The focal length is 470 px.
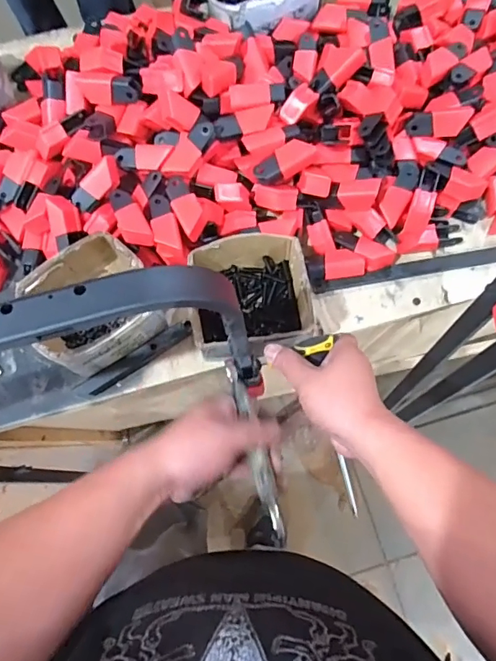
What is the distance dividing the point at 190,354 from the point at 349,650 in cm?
42.2

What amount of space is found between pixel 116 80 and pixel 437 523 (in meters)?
0.637

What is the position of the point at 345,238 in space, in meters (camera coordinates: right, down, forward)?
(0.139, -0.131, 0.667)

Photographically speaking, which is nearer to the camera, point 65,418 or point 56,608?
point 56,608

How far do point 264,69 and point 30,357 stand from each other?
0.531 meters

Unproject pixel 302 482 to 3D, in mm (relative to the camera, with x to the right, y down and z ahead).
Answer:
(155, 436, 1339)

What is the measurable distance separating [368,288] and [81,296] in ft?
1.472

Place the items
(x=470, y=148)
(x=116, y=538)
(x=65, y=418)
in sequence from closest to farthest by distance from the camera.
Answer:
(x=116, y=538), (x=470, y=148), (x=65, y=418)

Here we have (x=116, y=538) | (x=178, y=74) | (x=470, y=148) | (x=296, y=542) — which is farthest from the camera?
(x=296, y=542)

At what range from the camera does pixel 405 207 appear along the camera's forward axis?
64.5cm

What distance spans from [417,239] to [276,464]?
0.392m

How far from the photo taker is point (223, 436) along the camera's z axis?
0.414m

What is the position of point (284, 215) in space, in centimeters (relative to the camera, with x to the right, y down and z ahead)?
(5.2, -16.4, 66.5)

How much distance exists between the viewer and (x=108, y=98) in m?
0.643

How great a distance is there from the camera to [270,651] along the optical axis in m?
0.268

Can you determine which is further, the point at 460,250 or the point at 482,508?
the point at 460,250

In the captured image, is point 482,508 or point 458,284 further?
point 458,284

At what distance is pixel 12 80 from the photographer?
0.742 metres

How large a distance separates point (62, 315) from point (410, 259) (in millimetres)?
514

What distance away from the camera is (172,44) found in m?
0.648

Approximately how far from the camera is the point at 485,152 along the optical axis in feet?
2.245

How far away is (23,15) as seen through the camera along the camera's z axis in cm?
143.5

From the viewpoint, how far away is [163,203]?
24.54 inches
